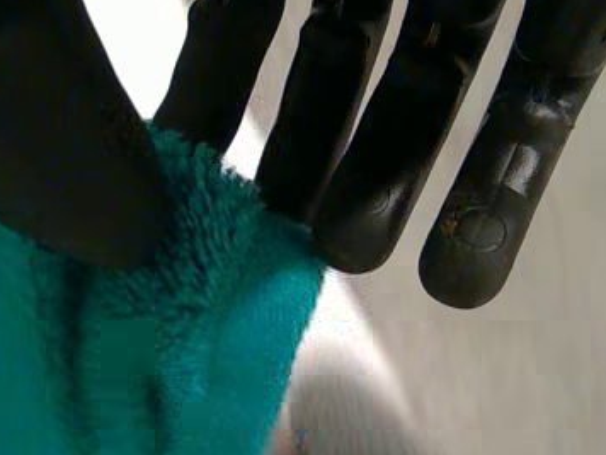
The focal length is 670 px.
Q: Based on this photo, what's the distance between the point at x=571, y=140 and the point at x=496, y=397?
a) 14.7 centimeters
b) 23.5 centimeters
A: b) 23.5 centimeters
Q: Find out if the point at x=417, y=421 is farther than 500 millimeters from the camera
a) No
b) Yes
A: b) Yes
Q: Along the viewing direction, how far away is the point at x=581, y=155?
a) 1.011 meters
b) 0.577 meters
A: b) 0.577 meters
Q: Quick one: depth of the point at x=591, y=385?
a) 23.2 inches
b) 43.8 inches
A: a) 23.2 inches
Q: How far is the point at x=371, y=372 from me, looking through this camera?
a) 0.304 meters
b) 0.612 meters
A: b) 0.612 meters
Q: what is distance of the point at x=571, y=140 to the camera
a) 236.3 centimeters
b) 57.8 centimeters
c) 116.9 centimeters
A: b) 57.8 centimeters
